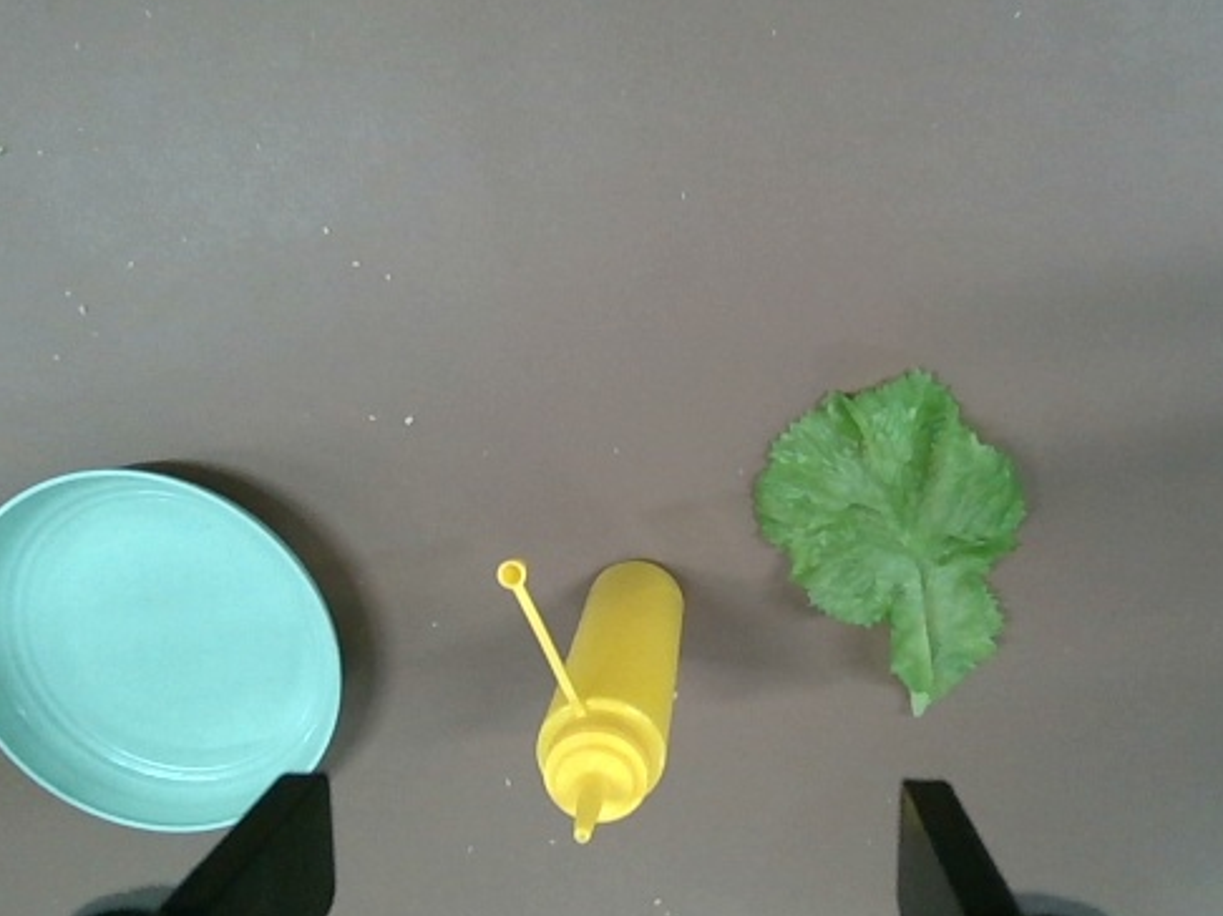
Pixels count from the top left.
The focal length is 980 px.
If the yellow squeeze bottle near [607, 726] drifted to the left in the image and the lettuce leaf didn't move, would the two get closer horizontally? No
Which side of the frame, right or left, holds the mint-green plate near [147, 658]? Left
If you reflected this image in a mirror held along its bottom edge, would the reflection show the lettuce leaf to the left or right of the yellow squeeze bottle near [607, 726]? Right
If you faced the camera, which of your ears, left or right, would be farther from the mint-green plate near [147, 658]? Left
